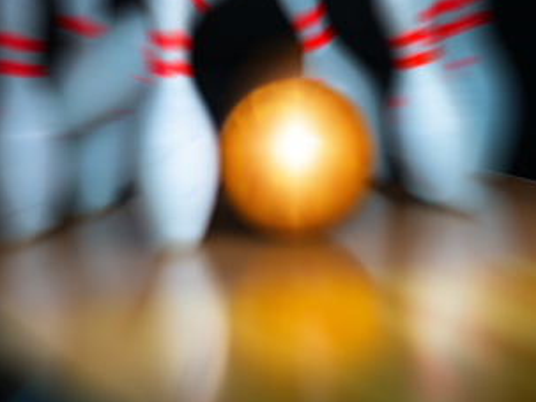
the point at (306, 96) camera distance	31 inches
which farther the point at (480, 94) or the bowling pin at (172, 123)	the point at (480, 94)
the bowling ball at (294, 158) depth from viewpoint	30 inches
the point at (96, 160) depth estimate	40 inches
3D distance between the bowling pin at (172, 123) and the bowling ball at (294, 158)	7 inches
distance the point at (450, 124) to the point at (480, 94)	8 inches
sensor-to-point at (450, 124) distance	37 inches
line length the point at (306, 96) to the point at (96, 160)	17 inches
